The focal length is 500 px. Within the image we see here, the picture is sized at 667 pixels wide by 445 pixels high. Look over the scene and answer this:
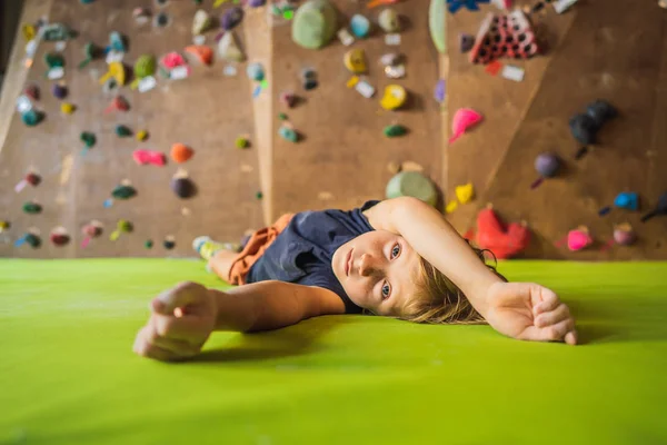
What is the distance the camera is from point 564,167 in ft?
7.65

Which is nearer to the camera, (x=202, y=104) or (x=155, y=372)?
(x=155, y=372)

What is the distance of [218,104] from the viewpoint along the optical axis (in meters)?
2.88

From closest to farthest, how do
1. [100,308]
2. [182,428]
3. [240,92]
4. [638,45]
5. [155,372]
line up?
1. [182,428]
2. [155,372]
3. [100,308]
4. [638,45]
5. [240,92]

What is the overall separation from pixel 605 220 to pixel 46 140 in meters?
3.22

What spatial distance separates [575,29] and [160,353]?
7.91ft

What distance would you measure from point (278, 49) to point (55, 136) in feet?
5.09

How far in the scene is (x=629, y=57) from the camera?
2.28 m

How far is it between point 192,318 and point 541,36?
7.58 feet

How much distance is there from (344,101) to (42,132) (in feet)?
6.37

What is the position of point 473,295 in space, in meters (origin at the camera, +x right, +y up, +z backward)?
(0.22, -0.11, -0.77)

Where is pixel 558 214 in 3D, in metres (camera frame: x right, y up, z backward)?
(1.07, 0.04, -2.35)

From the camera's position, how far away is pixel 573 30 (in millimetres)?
2299

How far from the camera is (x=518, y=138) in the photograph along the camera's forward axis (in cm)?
236

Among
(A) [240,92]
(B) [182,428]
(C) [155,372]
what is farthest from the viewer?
(A) [240,92]

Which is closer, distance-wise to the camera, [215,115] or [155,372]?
[155,372]

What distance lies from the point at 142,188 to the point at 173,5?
1.11 m

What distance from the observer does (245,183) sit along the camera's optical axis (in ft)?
9.29

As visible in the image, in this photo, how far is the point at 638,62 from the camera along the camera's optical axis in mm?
2273

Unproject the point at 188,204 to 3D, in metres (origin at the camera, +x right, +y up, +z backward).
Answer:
(-0.85, 0.11, -2.91)

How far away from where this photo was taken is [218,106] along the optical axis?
2.88 metres

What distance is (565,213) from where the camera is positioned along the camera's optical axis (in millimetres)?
2340
